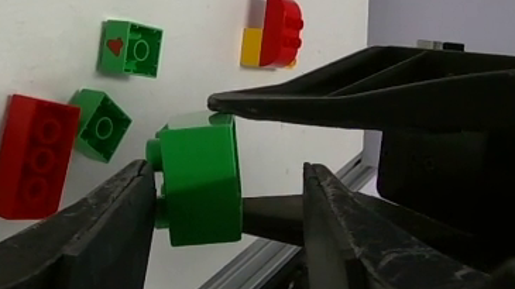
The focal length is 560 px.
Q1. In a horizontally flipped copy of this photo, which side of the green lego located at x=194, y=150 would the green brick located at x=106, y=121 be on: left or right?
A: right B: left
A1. A

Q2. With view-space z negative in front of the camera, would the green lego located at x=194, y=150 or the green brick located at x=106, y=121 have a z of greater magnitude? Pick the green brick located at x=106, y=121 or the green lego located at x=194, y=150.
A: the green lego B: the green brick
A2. B

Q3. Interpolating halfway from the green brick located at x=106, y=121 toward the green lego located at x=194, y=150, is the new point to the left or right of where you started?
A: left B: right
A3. B

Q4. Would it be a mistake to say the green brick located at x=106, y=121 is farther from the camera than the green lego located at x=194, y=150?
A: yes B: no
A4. B

